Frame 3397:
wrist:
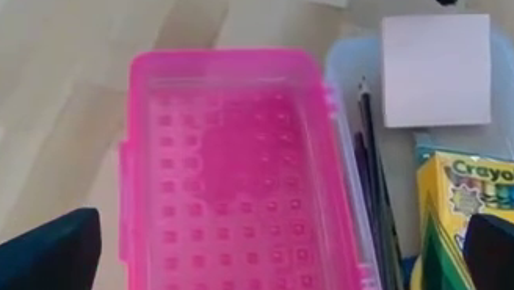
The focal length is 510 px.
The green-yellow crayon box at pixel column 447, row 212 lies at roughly 296 mm from the camera.
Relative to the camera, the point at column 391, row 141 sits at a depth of 362 mm.
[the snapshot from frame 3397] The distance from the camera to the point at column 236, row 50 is 369 mm.
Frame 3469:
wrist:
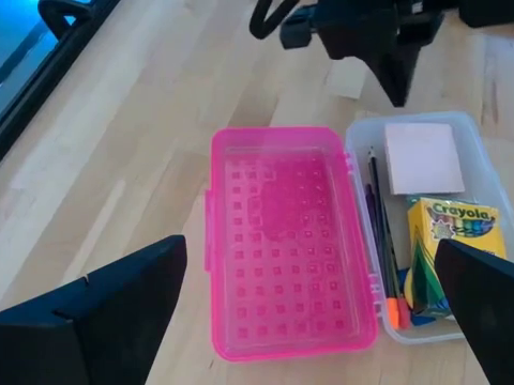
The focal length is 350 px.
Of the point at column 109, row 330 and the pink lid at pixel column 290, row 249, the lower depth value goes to the point at column 109, row 330.
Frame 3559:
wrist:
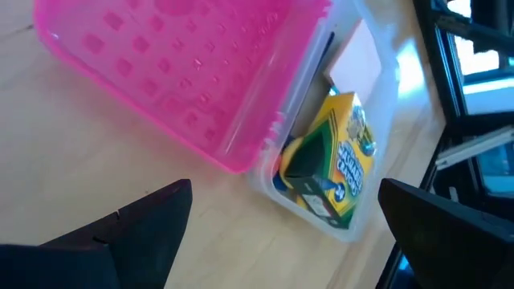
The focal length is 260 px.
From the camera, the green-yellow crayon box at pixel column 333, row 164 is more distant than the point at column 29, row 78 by 73 mm.
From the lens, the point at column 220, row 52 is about 189 mm away.
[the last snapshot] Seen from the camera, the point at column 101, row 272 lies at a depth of 55 mm.
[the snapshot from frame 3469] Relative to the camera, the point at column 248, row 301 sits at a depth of 312 mm.
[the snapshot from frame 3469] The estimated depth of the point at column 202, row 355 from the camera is 304 mm.
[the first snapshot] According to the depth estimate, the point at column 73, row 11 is 422 mm from the camera.
